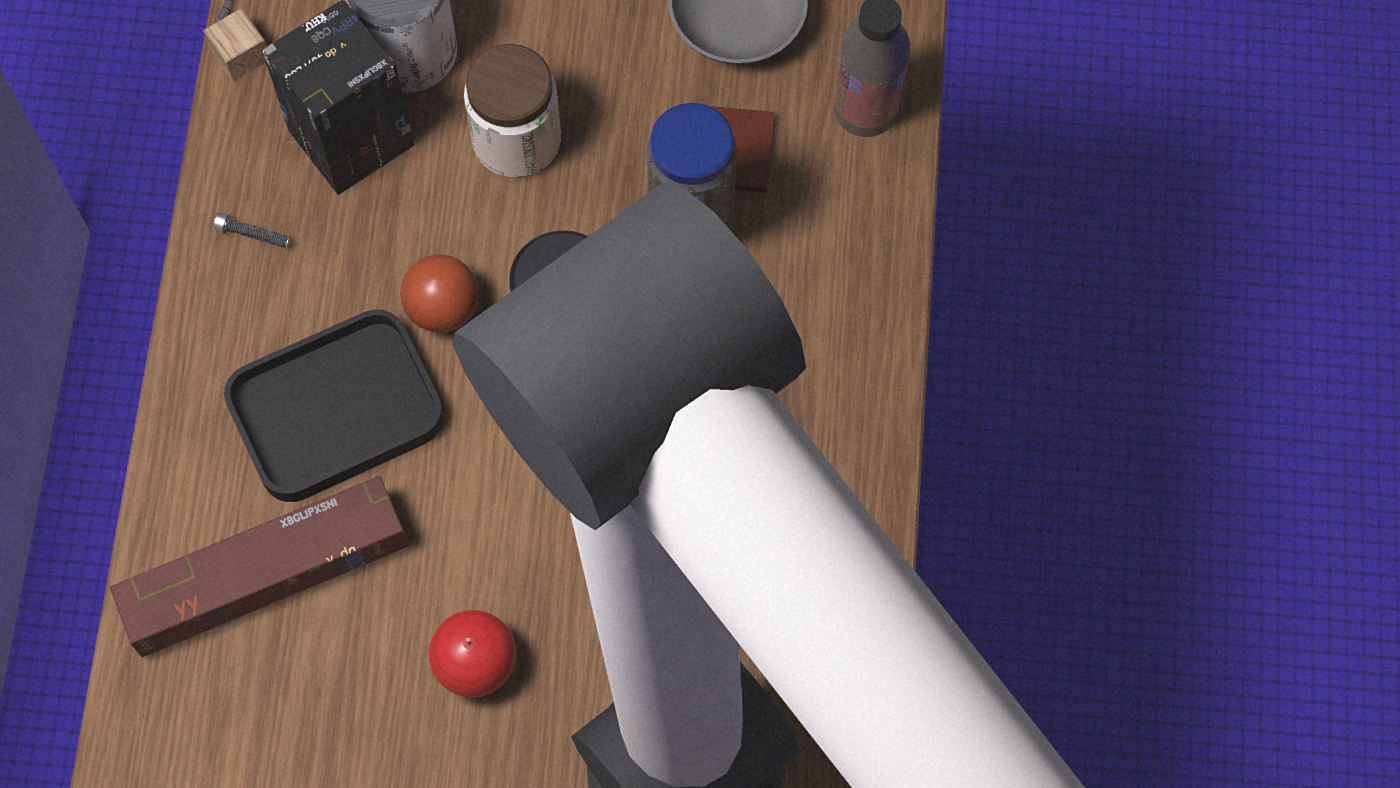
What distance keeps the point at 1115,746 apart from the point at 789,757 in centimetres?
86.9

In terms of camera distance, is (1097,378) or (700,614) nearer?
(700,614)

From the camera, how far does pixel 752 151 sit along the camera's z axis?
71.68 inches

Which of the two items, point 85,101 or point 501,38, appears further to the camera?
point 85,101

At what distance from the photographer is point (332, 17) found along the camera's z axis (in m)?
1.721

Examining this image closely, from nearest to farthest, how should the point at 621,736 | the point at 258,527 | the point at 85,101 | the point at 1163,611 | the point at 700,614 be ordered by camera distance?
the point at 700,614 < the point at 621,736 < the point at 258,527 < the point at 1163,611 < the point at 85,101

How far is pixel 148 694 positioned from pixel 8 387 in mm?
713

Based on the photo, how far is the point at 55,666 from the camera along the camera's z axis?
93.33 inches

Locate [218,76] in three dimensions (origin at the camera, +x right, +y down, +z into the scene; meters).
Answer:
(-0.368, -0.243, 1.849)

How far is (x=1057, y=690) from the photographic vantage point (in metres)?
2.371

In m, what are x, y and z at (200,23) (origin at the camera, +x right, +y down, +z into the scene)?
(-0.541, -0.402, 2.622)

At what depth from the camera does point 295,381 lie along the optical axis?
5.769 ft

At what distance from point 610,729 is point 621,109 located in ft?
1.736

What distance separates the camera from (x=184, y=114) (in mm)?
2583

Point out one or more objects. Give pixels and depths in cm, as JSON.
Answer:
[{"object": "block", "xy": [236, 44], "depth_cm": 182.0}, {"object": "jar", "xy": [512, 110], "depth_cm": 173.4}]

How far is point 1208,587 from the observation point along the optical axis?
2.409m

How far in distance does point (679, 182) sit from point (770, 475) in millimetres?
725

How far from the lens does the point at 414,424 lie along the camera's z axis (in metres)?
1.747
